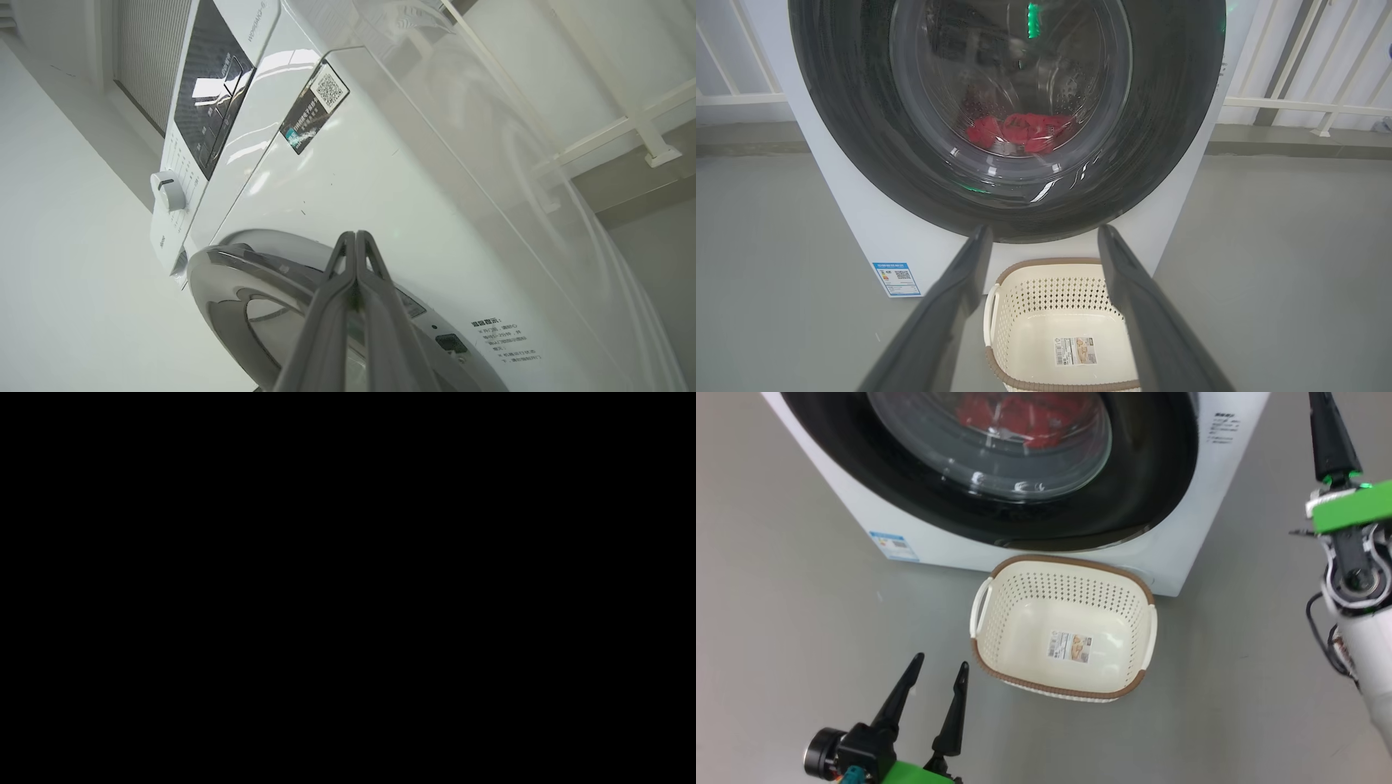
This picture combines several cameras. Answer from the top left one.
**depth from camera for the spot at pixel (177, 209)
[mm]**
Maybe 323 mm.

